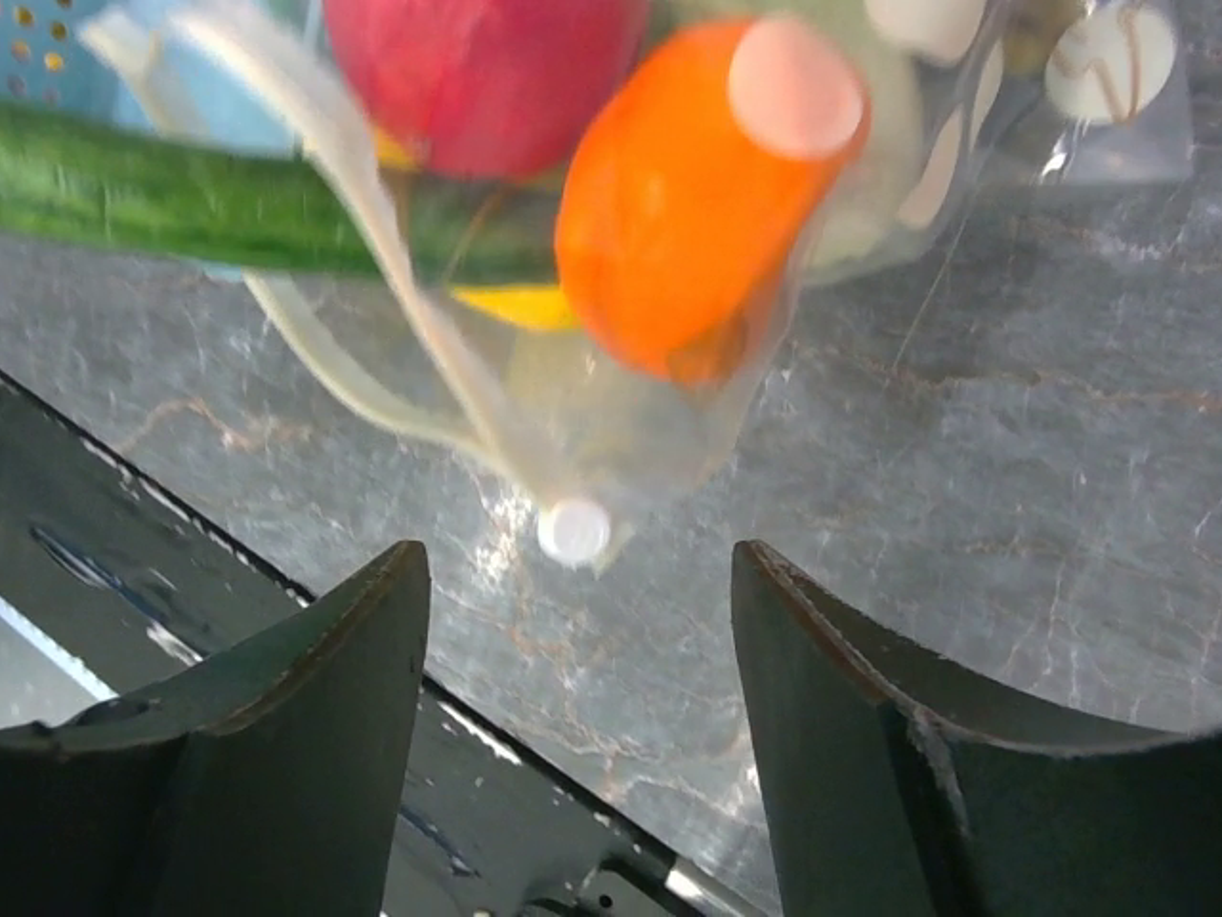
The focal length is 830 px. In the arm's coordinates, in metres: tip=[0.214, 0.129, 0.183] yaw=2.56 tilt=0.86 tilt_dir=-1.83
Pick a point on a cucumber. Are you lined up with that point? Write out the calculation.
Cucumber: at (37, 172)
Going straight down, the gripper lands at: (747, 469)
Offset right in the image ≈ -0.111 m
Offset up in the image ≈ 0.074 m
Image right, in the arm's axes = (cos(yaw), sin(yaw)) = (cos(2.56), sin(2.56)) = (-0.836, 0.549)
Image up, in the arm's axes = (-sin(yaw), cos(yaw)) = (-0.549, -0.836)
Move = offset right · image right + offset up · image up = -0.111 · (-0.836, 0.549) + 0.074 · (-0.549, -0.836) = (0.052, -0.123) m
New position = tip + move = (0.214, 0.129) + (0.052, -0.123) = (0.266, 0.006) m
Distance to move = √(0.052² + (-0.123)²) = 0.134 m
Lined up (within 0.02 m)? 0.134 ≥ 0.02, so no
